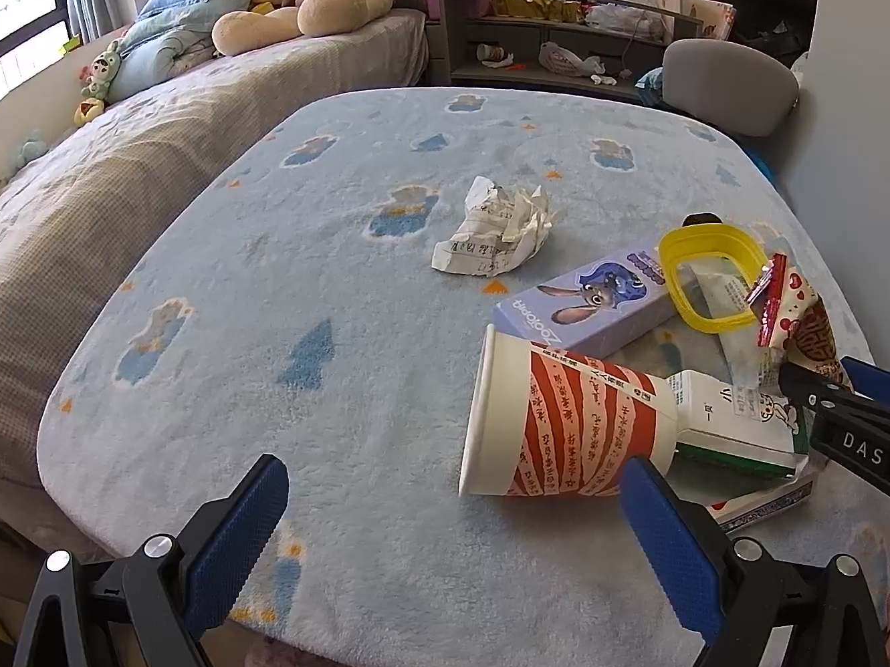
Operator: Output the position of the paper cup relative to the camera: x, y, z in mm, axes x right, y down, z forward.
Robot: (35, 23, 136)
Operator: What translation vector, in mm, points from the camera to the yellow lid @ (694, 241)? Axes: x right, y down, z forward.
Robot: (147, -70, 214)
